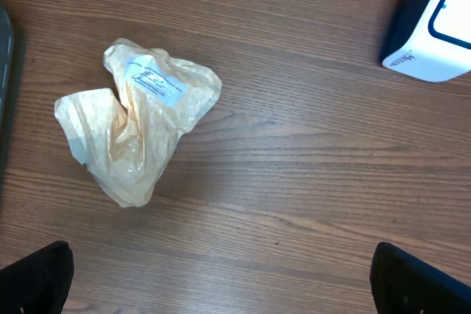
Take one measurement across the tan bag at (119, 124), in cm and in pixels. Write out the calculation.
Physical size ≈ 15.9 cm
Edge pixels: (89, 170), (167, 54)
Size in pixels = sqrt((167 - 89)^2 + (170 - 54)^2) = 140 px
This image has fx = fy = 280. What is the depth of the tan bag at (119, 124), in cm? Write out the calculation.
Distance = focal length * physical size / size in pixels = 280 * 15.9 / 140 = 31.8 cm
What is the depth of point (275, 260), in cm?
38.7
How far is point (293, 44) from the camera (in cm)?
36.8
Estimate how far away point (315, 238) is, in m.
0.39
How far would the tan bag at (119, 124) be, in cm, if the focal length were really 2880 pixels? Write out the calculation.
Distance = focal length * physical size / size in pixels = 2880 * 15.9 / 140 = 327.1 cm
